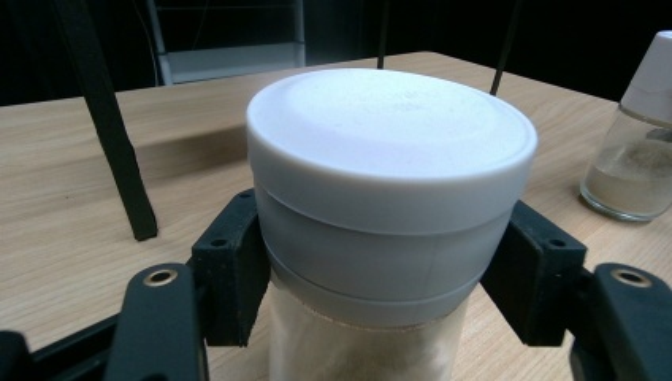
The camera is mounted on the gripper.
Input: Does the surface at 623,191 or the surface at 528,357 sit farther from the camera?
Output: the surface at 623,191
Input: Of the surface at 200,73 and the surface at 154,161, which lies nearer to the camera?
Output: The surface at 154,161 is closer to the camera.
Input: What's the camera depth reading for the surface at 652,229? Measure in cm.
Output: 21.9 cm.
